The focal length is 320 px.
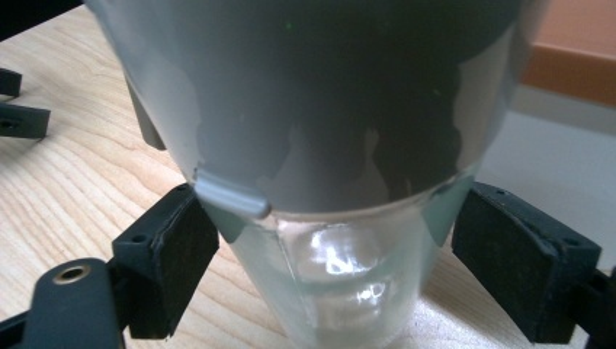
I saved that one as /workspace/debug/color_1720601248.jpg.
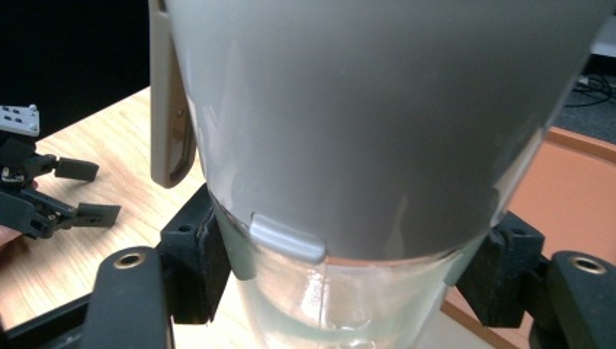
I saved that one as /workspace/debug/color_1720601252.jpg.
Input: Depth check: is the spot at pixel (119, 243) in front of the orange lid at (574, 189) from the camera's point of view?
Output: Nope
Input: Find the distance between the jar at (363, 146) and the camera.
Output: 43 mm
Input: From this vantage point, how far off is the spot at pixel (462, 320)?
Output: 153 mm
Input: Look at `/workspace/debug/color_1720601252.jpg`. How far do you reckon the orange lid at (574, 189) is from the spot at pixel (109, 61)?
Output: 1274 mm
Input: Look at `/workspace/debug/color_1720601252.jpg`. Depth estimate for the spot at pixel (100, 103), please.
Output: 1101 mm
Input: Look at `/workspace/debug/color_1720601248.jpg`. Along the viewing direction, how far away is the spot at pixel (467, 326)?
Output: 129 mm
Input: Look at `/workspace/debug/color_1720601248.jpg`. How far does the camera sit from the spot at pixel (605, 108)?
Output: 86 mm
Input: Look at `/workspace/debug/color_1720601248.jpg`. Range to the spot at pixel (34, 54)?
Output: 367 mm
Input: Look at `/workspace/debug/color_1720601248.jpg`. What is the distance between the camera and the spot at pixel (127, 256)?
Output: 64 mm
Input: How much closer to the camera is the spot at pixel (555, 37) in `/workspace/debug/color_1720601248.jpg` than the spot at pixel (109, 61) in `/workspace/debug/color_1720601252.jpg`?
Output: 984 mm
